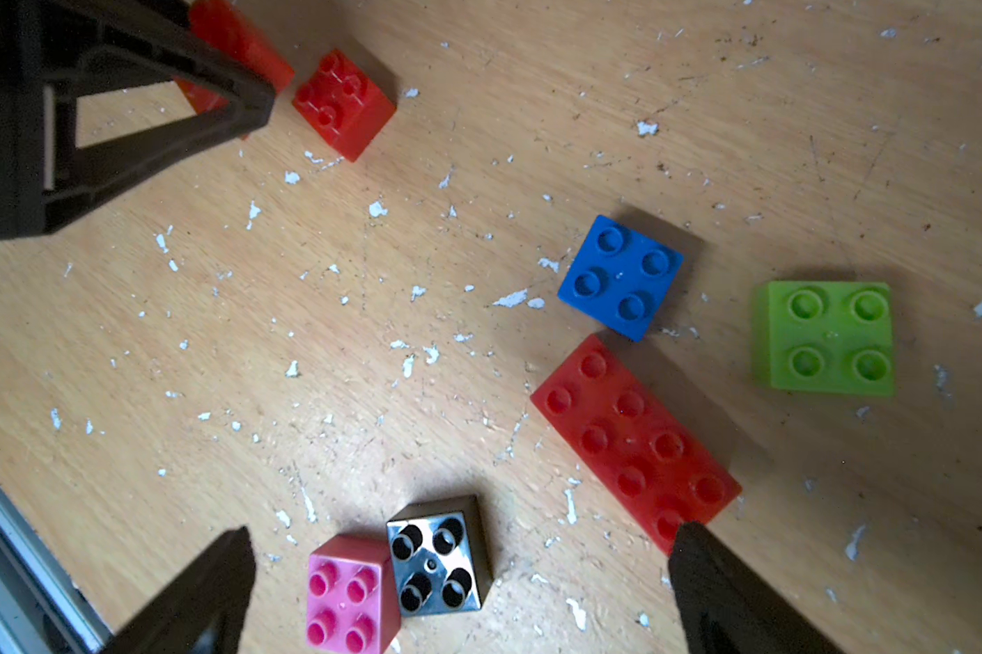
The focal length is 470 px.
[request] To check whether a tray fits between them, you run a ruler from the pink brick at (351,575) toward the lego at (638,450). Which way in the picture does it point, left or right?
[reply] right
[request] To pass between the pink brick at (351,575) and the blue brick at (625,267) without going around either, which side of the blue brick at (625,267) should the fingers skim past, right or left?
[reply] left
